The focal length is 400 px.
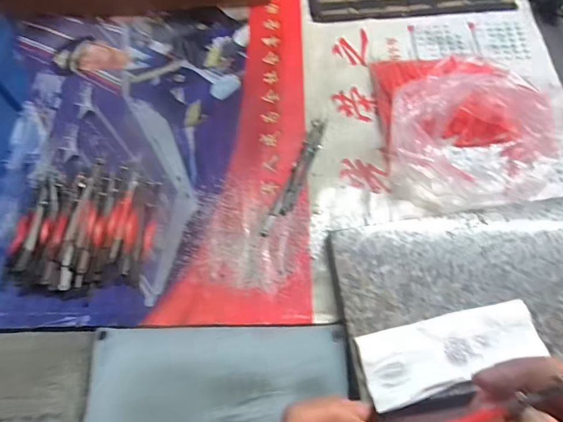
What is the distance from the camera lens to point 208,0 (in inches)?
18.77

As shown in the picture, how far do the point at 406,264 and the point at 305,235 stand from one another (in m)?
0.090

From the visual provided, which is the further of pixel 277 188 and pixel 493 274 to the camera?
pixel 277 188

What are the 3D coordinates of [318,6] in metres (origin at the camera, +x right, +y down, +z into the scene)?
(0.045, -0.251, 0.469)

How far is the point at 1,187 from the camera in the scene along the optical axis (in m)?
0.405

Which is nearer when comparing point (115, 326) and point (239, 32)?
point (115, 326)

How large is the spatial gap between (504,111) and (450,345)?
0.725 ft

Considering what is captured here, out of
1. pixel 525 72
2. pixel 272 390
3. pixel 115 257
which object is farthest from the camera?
pixel 525 72

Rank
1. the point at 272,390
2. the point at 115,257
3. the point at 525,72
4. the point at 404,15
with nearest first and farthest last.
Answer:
the point at 272,390 → the point at 115,257 → the point at 525,72 → the point at 404,15

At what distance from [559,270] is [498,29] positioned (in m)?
0.294

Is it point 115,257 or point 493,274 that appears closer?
point 493,274

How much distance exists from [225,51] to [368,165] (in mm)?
218

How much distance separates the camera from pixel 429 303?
0.314 m

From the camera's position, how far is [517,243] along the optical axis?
328 millimetres

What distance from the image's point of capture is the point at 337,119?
1.362 ft

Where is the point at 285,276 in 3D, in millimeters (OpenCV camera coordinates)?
(4, 56, 354)

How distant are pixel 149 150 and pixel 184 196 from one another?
2.67 inches

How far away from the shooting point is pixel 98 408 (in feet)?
1.038

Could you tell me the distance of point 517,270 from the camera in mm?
320

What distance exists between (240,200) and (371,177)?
0.129 m

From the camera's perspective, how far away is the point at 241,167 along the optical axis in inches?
15.68

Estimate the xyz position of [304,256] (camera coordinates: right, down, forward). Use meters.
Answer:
(0.021, 0.039, 0.359)

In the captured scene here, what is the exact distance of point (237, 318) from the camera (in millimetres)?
341
